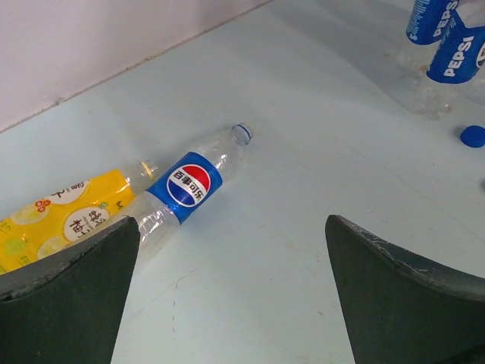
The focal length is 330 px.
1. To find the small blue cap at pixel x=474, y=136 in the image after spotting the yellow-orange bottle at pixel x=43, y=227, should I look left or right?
Right
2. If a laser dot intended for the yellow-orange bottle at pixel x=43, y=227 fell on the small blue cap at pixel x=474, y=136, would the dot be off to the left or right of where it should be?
Right
